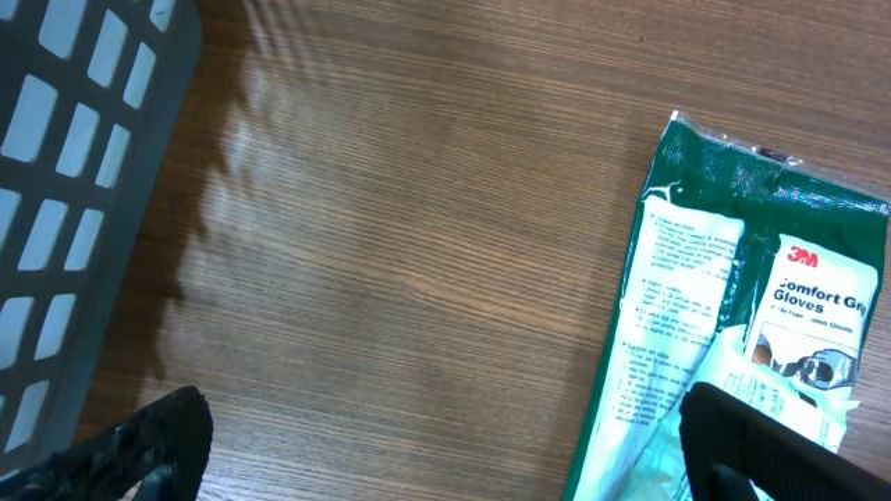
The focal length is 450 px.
Q: How far ahead of the fingertips is the green pack at column 756, row 242, measured along the gripper's pointing direction?
A: 5.5 inches.
Q: How much do the fingers need to go left or right to get in line with the green pack at column 756, row 242?
A: Right by 6.4 inches.
